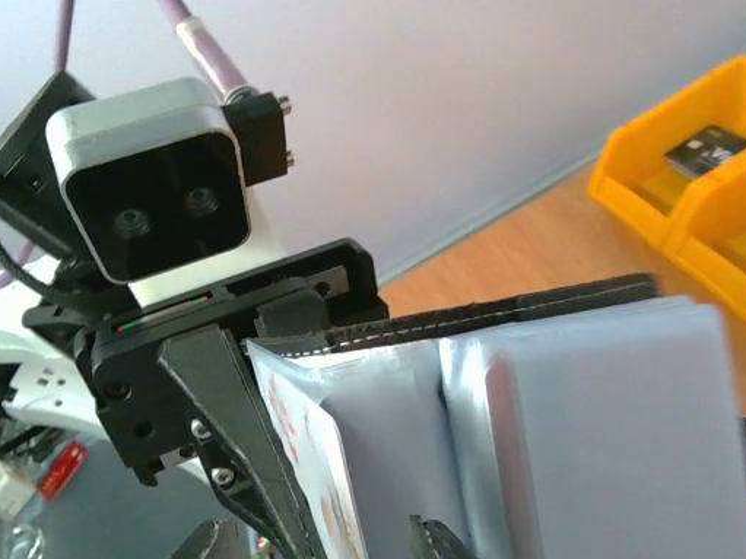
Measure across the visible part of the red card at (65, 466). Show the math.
Actual size ≈ 8.6 cm
Edges: (44, 495), (80, 446)
Apparent size = sqrt((80 - 44)^2 + (495 - 446)^2) = 61 px
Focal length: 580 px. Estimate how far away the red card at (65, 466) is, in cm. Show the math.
Distance from the camera = focal length * actual size / apparent size = 580 * 8.6 / 61 = 81.8 cm
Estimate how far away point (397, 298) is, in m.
0.713
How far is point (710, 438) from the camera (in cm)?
9.7
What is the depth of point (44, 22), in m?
0.518
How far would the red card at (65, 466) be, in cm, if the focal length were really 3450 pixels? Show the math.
Distance from the camera = focal length * actual size / apparent size = 3450 * 8.6 / 61 = 486.4 cm
